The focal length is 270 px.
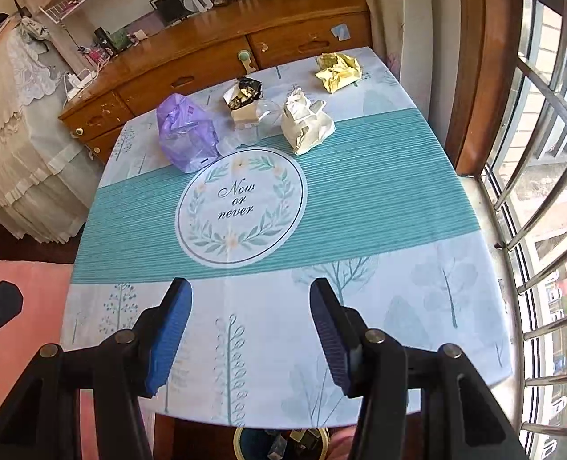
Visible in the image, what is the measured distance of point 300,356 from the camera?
0.902ft

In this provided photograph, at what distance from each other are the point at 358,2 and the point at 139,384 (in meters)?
0.837

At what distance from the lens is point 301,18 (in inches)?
22.02

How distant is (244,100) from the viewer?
0.467m

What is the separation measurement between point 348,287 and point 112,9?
4.977ft

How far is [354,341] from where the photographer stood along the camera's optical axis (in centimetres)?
8.0

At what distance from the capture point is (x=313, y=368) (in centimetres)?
26.5

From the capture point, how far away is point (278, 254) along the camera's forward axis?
33.9 centimetres

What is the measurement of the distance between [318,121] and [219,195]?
0.186 metres

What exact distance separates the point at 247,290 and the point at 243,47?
0.666 m

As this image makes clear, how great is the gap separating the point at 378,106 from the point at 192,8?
3.259 ft

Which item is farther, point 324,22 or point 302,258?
point 324,22

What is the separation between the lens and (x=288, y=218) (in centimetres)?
35.9

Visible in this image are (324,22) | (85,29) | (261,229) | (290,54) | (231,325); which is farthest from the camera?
(85,29)

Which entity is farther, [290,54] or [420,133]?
[290,54]

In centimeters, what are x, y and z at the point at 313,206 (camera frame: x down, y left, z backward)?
(-3.1, -4.0, -35.8)

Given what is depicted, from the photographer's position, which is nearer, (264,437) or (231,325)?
(231,325)

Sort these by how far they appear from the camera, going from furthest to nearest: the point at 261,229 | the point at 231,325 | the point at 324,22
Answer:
the point at 324,22
the point at 261,229
the point at 231,325

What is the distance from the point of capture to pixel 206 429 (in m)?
0.808

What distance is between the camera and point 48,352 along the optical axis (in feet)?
0.184

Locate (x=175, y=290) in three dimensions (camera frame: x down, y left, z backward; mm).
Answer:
(25, 43, -102)

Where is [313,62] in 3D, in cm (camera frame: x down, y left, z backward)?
(-37.3, -7.8, -52.9)

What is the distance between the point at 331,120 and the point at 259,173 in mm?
136
